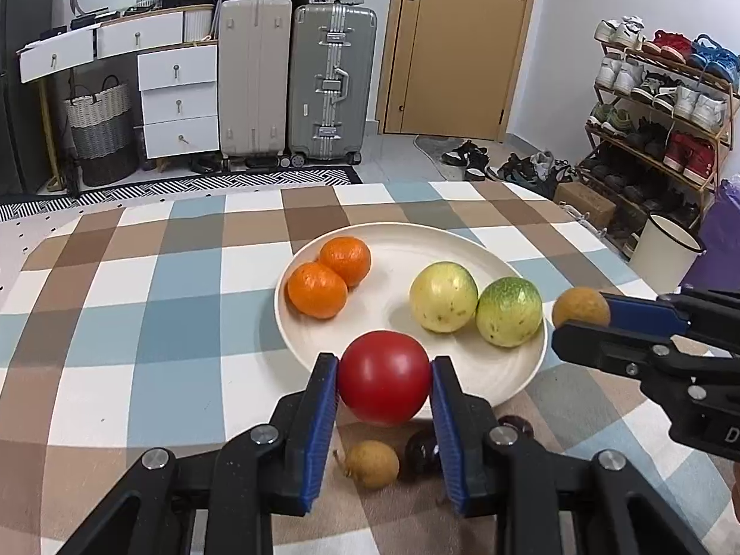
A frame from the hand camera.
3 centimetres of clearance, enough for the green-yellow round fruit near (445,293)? No.
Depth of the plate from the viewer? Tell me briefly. It's roughly 26.4 centimetres from the lens.
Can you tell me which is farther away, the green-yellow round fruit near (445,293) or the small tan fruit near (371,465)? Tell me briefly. The green-yellow round fruit is deeper.
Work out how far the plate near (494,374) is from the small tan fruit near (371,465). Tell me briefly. Roughly 12.7 centimetres.
